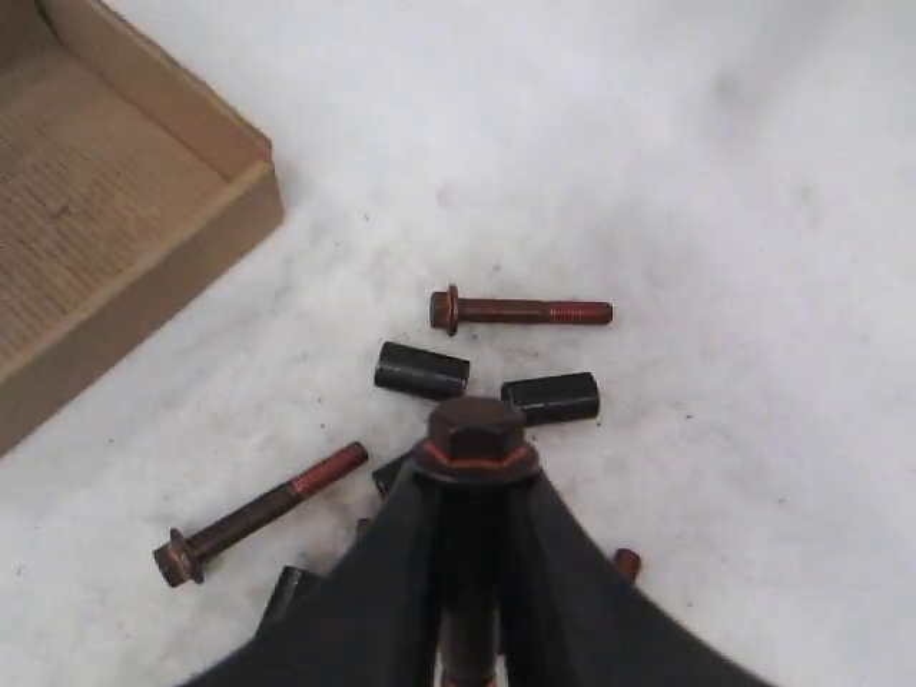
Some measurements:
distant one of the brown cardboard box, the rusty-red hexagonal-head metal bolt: The brown cardboard box.
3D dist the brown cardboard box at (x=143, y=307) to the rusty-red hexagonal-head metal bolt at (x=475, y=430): 7.8 inches.
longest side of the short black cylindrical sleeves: 1.4 inches.
